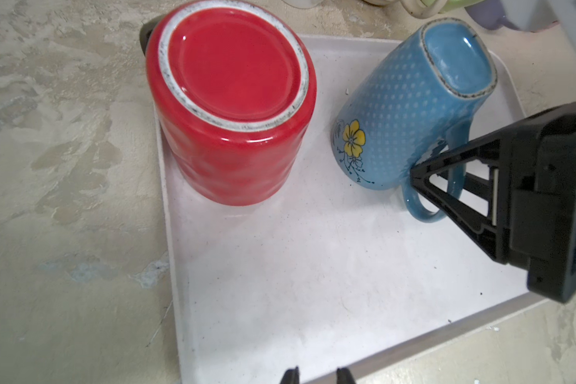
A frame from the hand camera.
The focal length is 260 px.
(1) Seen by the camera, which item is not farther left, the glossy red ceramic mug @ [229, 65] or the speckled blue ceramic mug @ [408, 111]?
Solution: The speckled blue ceramic mug.
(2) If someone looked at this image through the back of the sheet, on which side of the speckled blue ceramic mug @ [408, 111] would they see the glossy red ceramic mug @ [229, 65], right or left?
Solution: Right.
